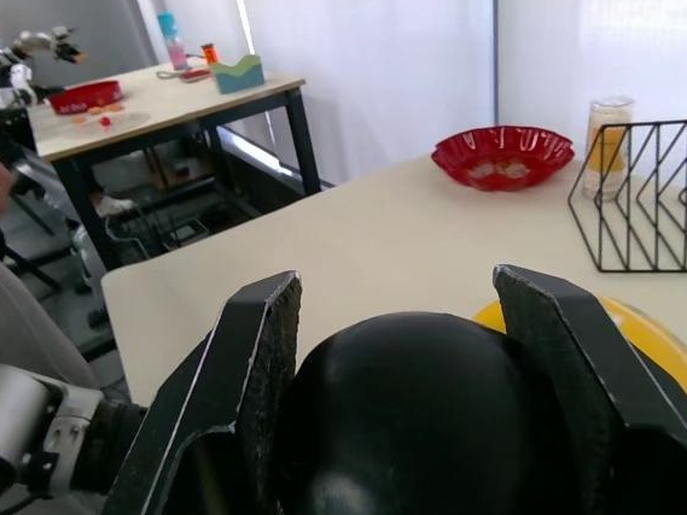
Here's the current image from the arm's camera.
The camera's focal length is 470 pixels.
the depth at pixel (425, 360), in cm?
7.4
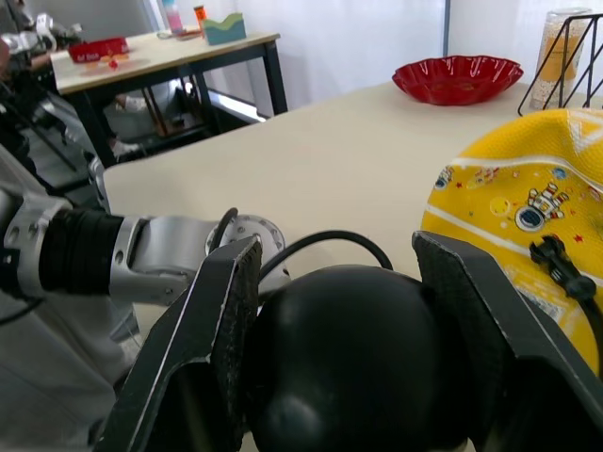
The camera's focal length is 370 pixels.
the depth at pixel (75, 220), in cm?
25.3
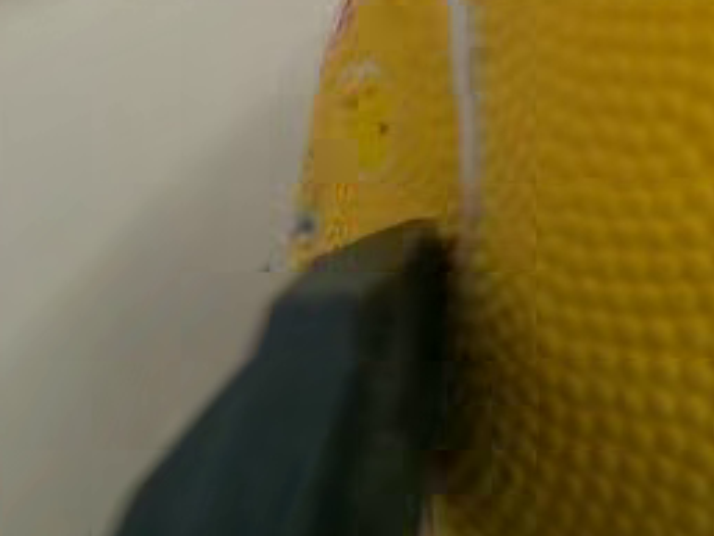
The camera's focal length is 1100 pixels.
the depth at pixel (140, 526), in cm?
6.7
